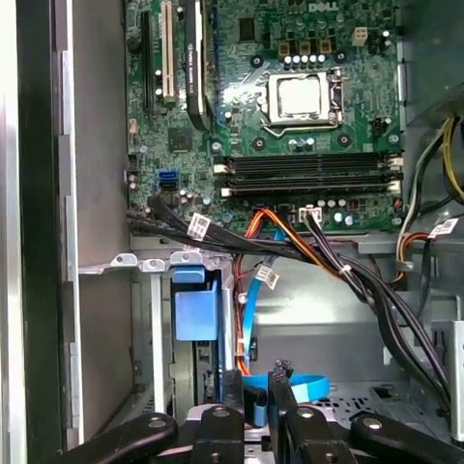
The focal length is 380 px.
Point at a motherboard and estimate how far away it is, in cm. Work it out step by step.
Pixel: (264, 101)
Edge pixels: (128, 116), (398, 116)
Span in pixels = 398 - 128 = 270 px
Physical span ≈ 24.3 cm
Depth = focal length * physical span / span in pixels = 380 * 24.3 / 270 = 34.2 cm
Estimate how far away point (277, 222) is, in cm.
30.0
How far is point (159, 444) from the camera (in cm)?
9.8
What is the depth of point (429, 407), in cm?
30.3
